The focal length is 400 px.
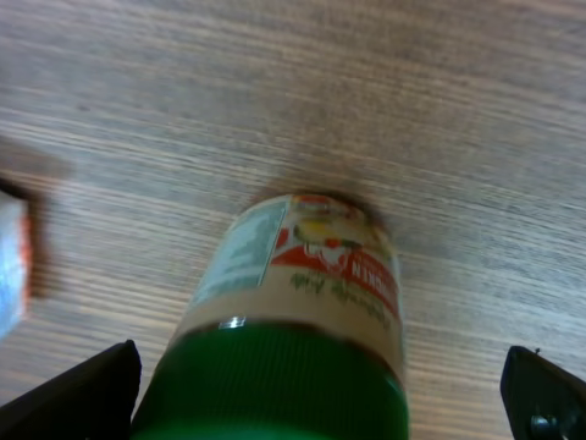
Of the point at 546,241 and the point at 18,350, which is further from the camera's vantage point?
the point at 18,350

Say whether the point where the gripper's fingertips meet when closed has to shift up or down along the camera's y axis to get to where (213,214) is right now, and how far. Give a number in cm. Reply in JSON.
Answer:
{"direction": "up", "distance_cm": 3.7}

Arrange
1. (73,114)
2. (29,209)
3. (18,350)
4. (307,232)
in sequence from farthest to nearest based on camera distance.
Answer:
(18,350) → (29,209) → (73,114) → (307,232)

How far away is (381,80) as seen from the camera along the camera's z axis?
11.3cm

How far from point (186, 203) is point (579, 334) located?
16.5 centimetres

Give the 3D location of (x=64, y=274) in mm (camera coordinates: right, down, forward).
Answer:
(-102, 24, 184)

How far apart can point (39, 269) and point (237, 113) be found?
0.125 meters

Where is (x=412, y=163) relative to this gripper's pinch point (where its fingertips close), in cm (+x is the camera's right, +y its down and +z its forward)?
(3.2, -5.3, 3.1)

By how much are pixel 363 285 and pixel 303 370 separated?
3.3 cm

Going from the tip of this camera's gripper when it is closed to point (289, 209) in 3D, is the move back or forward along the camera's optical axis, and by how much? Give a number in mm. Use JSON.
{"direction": "forward", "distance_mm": 33}

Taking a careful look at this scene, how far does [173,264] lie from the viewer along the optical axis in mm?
169

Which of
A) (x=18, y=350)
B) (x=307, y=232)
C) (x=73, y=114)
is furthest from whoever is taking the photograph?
(x=18, y=350)

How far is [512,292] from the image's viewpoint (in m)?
0.147

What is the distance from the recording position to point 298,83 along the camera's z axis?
0.118 metres

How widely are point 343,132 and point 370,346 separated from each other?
0.066 metres

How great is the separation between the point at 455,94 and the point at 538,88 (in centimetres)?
2.3

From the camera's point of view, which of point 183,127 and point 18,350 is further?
point 18,350

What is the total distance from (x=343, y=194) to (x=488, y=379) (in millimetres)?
118

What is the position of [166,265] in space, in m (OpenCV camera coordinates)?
(-0.053, 0.019, 0.170)

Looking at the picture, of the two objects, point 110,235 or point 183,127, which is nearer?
point 183,127

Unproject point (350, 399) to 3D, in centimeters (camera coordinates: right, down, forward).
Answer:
(1.2, 3.5, 7.8)

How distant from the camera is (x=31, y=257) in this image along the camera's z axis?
0.589ft

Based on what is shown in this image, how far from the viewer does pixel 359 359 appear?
8.5 centimetres

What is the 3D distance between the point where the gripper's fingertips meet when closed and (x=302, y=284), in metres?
0.020

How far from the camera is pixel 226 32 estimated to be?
114 mm

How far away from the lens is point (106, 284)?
18.3 cm

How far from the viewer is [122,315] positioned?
194mm
